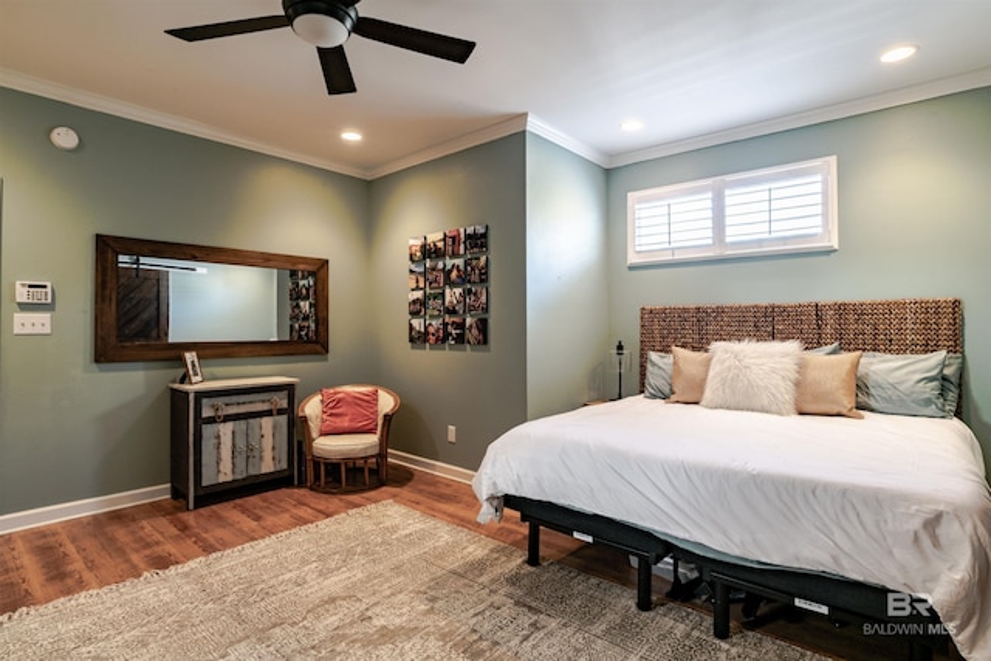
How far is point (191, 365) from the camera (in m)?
3.547
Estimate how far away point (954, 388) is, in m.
2.963
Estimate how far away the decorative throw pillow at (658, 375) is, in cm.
367.0
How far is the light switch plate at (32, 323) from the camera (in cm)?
304.5
